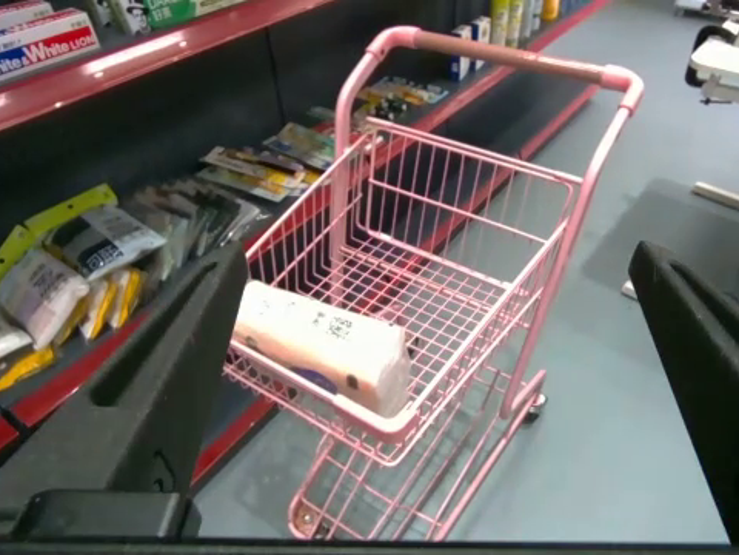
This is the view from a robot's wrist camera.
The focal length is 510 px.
In this image, the surface at [496, 452] is behind the pack at pixel [319, 347] by roughly 0.60 meters.
When the surface at [471, 111] and the surface at [471, 491] are compared by camera distance, the farther is the surface at [471, 111].
In camera coordinates, the surface at [522, 80] has a depth of 2.14 meters.
The camera sees the surface at [510, 119] at a depth of 2.04 meters.
Between the surface at [170, 236] and the surface at [367, 110], the greater distance from the camera belongs to the surface at [367, 110].
The distance from the surface at [367, 110] to the pack at pixel [319, 347] is 1.06 meters.
